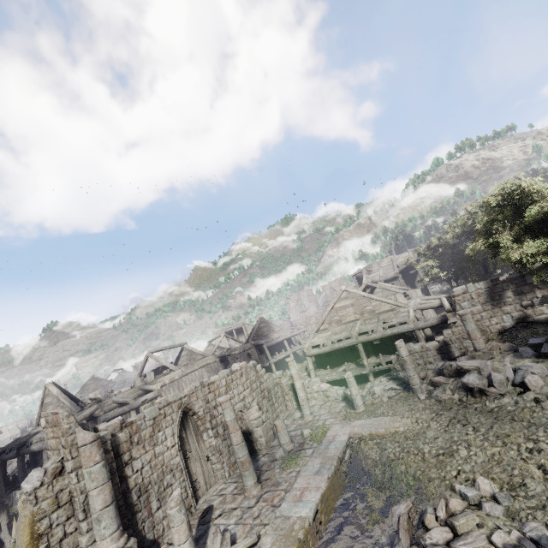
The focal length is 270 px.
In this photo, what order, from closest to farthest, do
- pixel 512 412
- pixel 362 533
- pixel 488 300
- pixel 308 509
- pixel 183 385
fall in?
pixel 362 533 → pixel 308 509 → pixel 512 412 → pixel 488 300 → pixel 183 385

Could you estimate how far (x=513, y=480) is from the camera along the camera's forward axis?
7711mm

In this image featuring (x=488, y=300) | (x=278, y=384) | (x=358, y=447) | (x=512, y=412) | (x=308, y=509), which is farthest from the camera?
(x=278, y=384)

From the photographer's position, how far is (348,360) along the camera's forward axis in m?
23.3

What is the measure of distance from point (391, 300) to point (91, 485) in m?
20.6

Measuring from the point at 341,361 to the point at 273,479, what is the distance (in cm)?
1311

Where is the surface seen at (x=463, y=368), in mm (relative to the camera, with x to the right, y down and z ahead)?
(9036, 4508, 13055)

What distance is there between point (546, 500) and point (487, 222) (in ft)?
46.4

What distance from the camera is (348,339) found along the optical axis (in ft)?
70.1

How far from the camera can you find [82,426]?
10.1m

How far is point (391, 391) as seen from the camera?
15930 millimetres

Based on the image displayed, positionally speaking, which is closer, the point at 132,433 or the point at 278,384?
the point at 132,433

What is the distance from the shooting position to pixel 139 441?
10.8 m

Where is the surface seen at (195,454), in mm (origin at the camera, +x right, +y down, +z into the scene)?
(-3695, 8500, 12922)

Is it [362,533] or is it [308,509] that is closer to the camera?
[362,533]

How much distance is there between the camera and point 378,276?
39406mm

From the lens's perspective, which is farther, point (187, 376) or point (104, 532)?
point (187, 376)

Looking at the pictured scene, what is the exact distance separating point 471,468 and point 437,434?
6.97 feet

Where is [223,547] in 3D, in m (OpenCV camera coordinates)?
(-1.51, 8.23, 8.24)

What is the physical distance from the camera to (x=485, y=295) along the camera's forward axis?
51.0 ft

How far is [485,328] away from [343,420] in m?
9.63

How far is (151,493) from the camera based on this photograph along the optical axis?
10.5 m

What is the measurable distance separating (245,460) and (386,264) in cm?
3644
